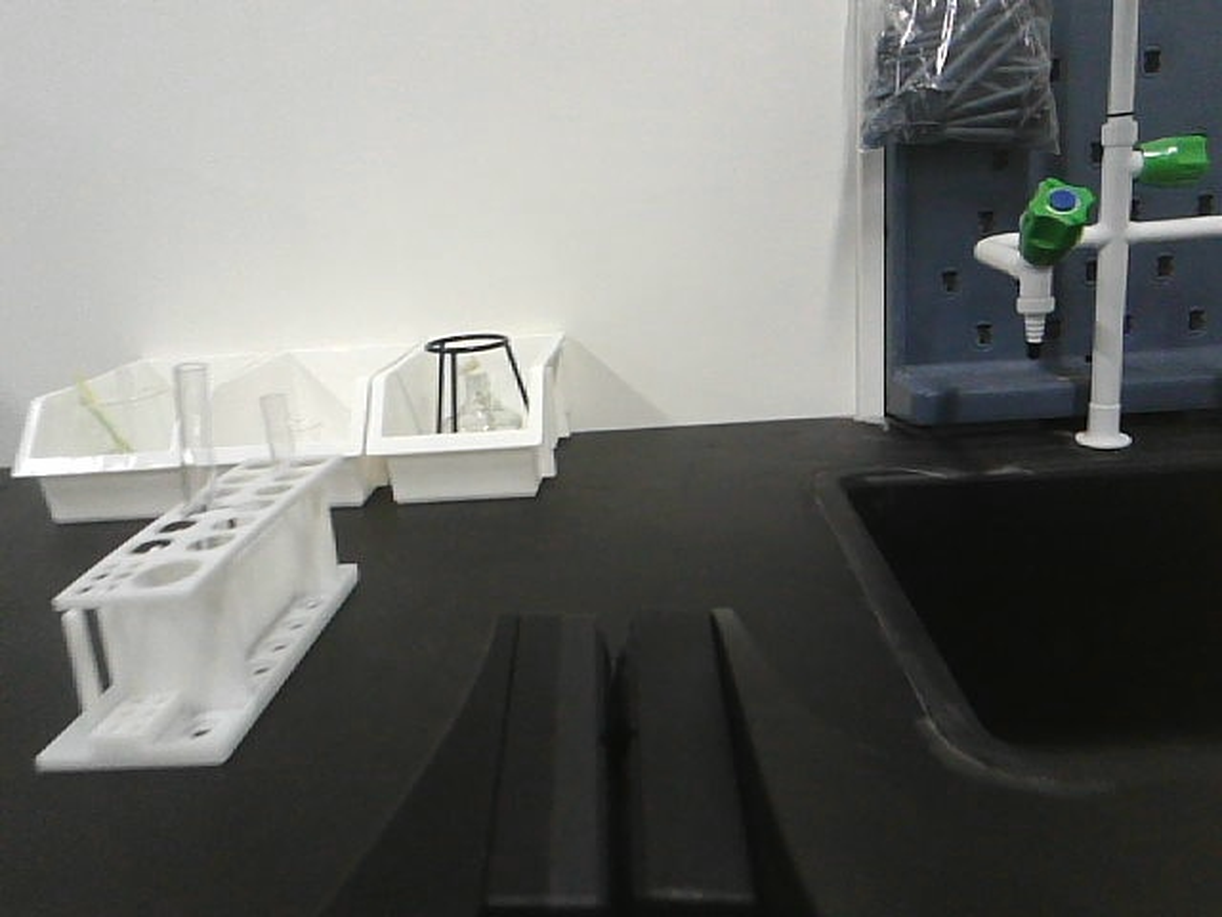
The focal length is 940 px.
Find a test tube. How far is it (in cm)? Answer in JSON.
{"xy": [193, 400], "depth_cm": 54.8}
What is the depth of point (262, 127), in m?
0.988
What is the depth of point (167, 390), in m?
1.038
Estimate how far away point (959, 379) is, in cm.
94.4
